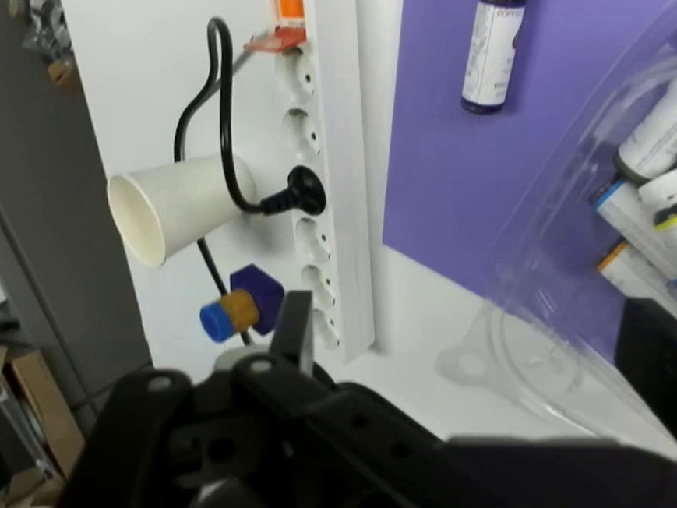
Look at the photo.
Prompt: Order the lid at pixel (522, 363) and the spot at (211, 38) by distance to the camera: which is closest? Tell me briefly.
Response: The lid at pixel (522, 363), it seems.

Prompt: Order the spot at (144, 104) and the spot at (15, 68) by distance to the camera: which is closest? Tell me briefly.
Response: The spot at (144, 104), it seems.

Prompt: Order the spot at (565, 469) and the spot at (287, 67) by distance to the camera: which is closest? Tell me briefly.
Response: The spot at (565, 469), it seems.

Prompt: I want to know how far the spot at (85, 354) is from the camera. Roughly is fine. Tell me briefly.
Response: 1999 mm.

